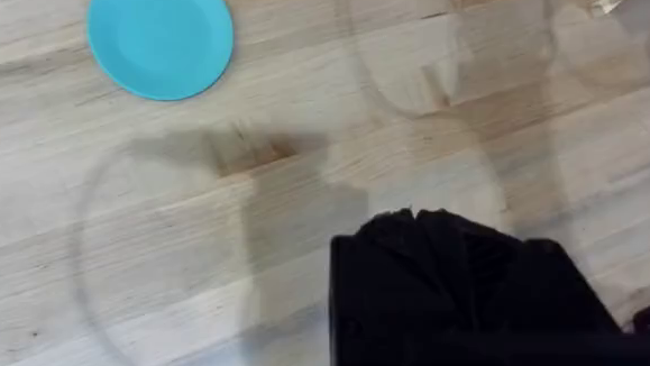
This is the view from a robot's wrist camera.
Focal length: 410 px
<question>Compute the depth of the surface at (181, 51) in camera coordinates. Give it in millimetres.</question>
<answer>348</answer>
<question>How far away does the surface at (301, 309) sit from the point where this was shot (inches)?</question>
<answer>14.9</answer>
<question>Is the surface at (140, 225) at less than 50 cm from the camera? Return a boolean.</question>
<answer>True</answer>
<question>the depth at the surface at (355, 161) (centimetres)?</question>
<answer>39.0</answer>
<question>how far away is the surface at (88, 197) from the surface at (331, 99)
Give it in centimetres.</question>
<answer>22.6</answer>
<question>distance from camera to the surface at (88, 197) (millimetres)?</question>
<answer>336</answer>
